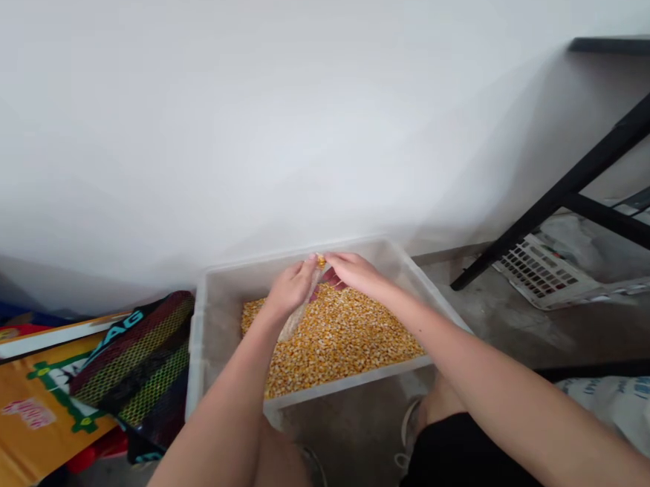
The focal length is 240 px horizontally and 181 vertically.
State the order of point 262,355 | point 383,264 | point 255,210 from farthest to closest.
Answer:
point 383,264, point 255,210, point 262,355

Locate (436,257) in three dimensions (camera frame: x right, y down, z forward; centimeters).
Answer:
(43.6, 7.5, 90.9)

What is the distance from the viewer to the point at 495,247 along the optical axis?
0.584m

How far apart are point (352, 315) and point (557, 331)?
66.9 cm

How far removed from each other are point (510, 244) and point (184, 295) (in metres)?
0.816

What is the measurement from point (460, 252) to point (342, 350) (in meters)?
0.661

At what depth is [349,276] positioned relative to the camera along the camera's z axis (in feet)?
1.090

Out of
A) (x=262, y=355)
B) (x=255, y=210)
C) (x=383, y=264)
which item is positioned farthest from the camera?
(x=383, y=264)

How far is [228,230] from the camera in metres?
0.519

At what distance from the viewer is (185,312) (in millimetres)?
568

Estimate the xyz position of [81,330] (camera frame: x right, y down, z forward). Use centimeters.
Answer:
(-45.9, 21.9, 45.0)

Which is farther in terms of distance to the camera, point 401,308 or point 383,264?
point 383,264

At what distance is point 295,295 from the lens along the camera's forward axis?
12.82 inches

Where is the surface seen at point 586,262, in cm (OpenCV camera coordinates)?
(72.3, 7.2, 63.4)

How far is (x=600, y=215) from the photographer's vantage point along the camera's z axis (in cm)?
39.0

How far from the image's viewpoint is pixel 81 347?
467mm

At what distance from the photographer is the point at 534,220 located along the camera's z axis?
48.3 cm

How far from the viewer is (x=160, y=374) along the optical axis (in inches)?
17.88

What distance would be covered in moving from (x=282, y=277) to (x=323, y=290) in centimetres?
40.6

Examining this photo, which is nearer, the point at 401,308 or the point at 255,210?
the point at 401,308

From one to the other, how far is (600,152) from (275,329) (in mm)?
580

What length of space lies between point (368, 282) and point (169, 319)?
0.476m
